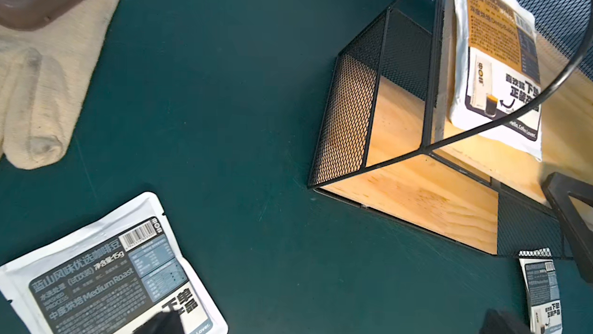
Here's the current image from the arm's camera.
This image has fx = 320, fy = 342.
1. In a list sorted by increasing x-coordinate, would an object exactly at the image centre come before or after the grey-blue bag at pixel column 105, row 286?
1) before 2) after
2)
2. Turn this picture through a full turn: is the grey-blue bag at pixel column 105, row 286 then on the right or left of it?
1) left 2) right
1)
